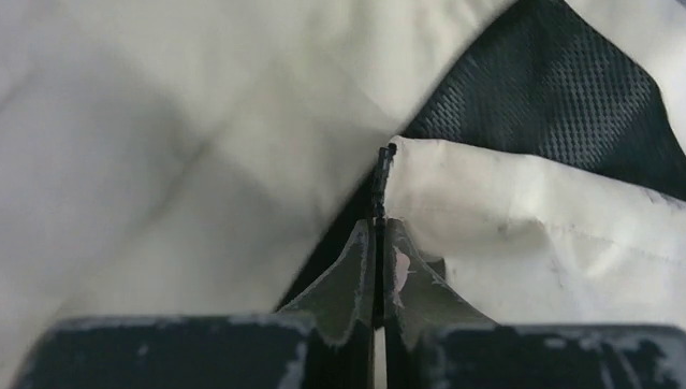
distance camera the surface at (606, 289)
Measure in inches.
Close to 6.6 in.
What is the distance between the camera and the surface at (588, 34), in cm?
Somewhere near 16.1 cm.
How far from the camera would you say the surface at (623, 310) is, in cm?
Close to 16.9 cm.
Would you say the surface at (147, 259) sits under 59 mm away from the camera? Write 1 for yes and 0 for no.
0
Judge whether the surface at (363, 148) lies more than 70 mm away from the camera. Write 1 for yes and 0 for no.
1
